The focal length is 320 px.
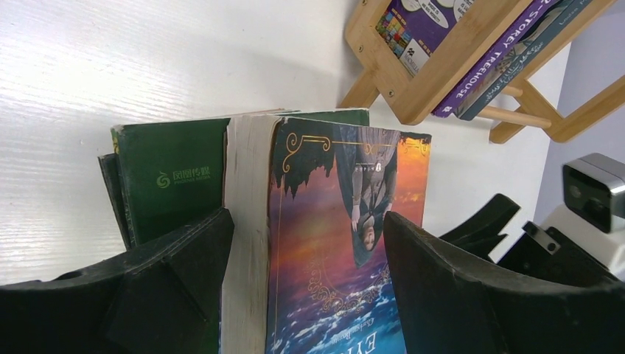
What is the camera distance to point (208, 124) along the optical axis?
0.483 feet

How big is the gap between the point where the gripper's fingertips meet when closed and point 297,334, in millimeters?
62

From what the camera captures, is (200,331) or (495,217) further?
(495,217)

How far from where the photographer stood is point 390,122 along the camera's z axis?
422mm

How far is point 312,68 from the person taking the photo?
34.5 cm

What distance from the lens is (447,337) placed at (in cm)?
7.4

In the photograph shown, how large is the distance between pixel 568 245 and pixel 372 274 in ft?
0.462

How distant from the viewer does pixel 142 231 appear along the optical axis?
140 mm

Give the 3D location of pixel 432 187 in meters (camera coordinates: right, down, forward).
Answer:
(0.178, 0.011, 0.493)

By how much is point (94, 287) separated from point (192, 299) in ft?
0.156

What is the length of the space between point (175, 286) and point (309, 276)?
7.9 cm

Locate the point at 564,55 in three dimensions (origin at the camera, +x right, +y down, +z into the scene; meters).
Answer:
(0.528, -0.266, 0.673)

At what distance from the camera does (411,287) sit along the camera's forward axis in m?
0.102

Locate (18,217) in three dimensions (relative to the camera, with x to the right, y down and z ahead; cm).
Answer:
(-21.6, 2.6, 22.9)

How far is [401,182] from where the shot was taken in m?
0.206

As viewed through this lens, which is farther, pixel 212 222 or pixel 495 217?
pixel 495 217

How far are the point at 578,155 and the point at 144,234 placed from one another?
2.767ft

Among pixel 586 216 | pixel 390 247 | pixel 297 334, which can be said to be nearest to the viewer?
pixel 390 247

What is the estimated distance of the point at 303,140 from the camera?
0.142 meters

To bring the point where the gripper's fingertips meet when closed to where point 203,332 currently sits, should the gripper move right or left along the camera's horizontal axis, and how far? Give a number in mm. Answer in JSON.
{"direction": "left", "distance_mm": 36}

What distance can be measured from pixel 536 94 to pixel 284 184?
1.733ft

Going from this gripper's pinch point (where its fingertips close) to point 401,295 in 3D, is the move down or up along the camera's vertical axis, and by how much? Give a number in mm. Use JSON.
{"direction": "down", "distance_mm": 25}

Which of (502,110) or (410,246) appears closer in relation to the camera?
(410,246)

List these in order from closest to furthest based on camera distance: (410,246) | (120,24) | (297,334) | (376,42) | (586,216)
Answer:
(410,246) → (297,334) → (586,216) → (120,24) → (376,42)

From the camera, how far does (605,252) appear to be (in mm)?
206

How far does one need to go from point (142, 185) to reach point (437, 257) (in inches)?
4.73

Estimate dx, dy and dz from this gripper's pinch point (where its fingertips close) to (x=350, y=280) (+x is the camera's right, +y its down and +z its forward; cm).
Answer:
(2.4, 4.1, 3.5)
